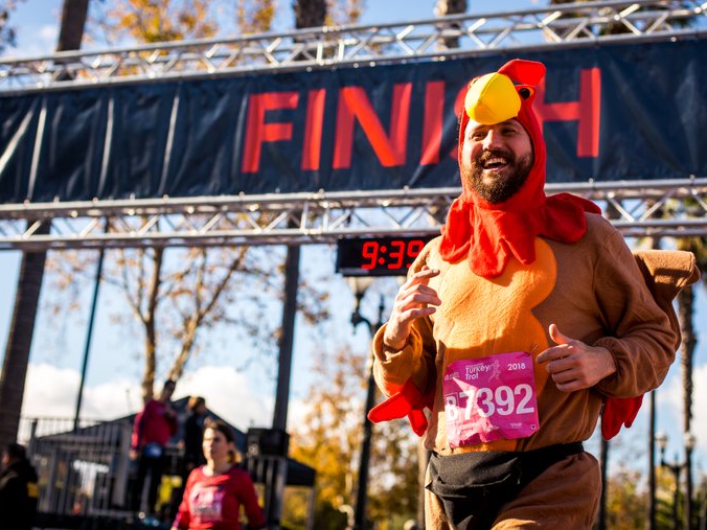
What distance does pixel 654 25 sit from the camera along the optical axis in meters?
8.78

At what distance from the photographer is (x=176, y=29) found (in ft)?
74.2

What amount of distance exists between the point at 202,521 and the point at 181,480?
18.0 feet

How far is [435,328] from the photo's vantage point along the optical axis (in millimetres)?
2904

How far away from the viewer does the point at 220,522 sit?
21.9 ft

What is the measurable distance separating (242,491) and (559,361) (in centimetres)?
478

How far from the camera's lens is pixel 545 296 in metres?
2.71

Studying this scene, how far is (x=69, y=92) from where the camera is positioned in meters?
10.7

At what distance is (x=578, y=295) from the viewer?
8.97ft

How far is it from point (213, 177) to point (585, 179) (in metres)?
3.67

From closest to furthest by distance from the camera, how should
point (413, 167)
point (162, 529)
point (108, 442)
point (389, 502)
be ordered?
point (413, 167), point (162, 529), point (108, 442), point (389, 502)

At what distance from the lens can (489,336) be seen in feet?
8.92

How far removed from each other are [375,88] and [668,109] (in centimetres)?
275

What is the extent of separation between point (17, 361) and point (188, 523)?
7.30 meters

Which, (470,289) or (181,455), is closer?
(470,289)

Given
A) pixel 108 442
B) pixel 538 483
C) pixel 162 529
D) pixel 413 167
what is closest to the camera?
pixel 538 483

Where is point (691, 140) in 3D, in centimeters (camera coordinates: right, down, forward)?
(289, -106, 832)

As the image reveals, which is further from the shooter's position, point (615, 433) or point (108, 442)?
point (108, 442)

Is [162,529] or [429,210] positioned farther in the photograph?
[162,529]

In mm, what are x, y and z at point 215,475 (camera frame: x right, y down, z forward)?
(-969, 1481, 6939)

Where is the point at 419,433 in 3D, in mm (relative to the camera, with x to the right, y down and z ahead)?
(206, 521, 3036)

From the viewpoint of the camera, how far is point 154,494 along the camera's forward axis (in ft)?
41.2

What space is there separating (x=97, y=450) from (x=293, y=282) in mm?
4923
